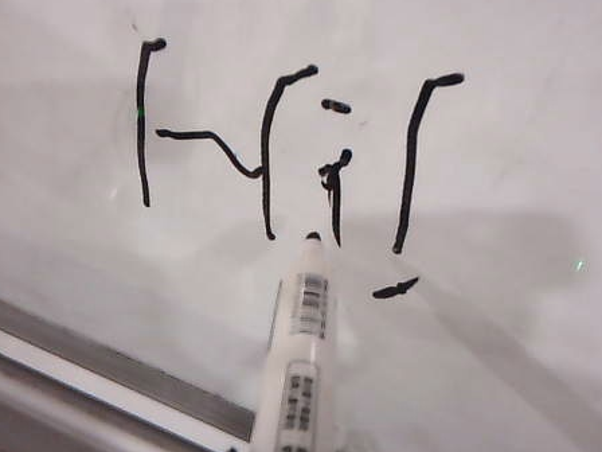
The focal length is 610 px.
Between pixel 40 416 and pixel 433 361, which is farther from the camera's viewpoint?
pixel 40 416

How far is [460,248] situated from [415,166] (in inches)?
1.19

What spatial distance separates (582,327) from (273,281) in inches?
4.25

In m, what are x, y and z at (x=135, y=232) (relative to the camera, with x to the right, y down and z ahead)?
(-0.066, 0.002, 0.248)

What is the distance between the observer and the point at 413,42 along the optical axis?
0.169 metres

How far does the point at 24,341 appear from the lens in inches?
12.07

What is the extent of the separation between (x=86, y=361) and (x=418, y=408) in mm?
160

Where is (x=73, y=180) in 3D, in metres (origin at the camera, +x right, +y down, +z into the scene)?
(-0.089, -0.018, 0.249)

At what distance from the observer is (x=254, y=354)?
251 millimetres

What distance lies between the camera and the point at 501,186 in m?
0.176

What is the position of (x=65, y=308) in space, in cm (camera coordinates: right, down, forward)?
(-10.8, 3.8, 28.9)

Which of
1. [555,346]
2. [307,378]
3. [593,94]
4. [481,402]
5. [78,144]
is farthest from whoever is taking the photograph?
[78,144]

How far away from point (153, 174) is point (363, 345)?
0.100 meters

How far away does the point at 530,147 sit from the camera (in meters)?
0.168

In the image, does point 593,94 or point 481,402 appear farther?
point 481,402

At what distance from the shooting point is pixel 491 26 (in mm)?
159

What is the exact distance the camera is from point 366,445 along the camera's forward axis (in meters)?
0.248

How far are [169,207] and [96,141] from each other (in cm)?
3.6

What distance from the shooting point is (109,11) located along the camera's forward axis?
20.7 cm

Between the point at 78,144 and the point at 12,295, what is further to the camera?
the point at 12,295

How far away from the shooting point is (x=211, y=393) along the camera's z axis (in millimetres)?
274

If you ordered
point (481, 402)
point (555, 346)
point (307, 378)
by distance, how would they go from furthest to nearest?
point (481, 402), point (555, 346), point (307, 378)

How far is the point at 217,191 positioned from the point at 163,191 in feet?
0.077
